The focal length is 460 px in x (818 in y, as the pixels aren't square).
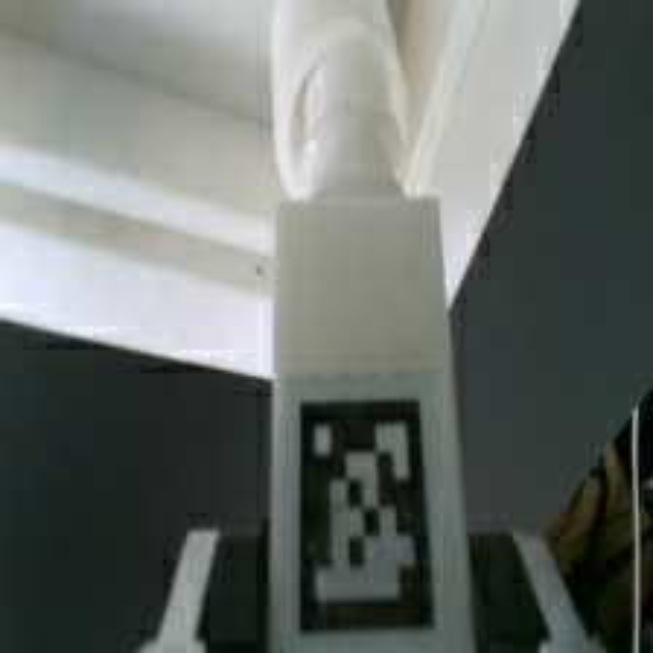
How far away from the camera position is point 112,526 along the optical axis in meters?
0.225

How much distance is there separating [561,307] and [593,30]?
0.236 ft

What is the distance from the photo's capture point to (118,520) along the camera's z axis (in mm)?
224

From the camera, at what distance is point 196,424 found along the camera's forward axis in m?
0.201

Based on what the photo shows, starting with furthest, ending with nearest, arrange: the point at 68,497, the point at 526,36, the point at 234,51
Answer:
the point at 68,497 > the point at 234,51 > the point at 526,36

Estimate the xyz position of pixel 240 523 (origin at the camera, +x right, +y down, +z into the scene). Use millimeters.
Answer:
(-47, 58, 237)

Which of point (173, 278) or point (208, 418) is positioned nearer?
point (173, 278)

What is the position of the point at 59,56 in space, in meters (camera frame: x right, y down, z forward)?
(-0.074, -0.040, 0.125)

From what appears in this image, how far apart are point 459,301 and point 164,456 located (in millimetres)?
134

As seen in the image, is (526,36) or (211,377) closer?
(526,36)

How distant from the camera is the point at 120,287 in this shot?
0.128 meters

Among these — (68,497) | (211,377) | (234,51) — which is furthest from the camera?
(68,497)

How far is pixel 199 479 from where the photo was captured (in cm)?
21.7

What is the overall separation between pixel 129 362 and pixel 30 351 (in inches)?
1.36

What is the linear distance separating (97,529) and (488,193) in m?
0.200

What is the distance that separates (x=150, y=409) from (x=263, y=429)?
4.8 centimetres

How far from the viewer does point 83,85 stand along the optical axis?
0.126 metres

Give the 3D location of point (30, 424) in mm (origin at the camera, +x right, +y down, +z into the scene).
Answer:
(-123, 24, 189)

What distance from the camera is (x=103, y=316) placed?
13.1 centimetres

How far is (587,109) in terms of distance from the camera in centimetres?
15.5

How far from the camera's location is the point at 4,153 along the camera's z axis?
116 mm

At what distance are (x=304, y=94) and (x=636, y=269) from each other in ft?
0.530

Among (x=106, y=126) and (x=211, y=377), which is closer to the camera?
(x=106, y=126)
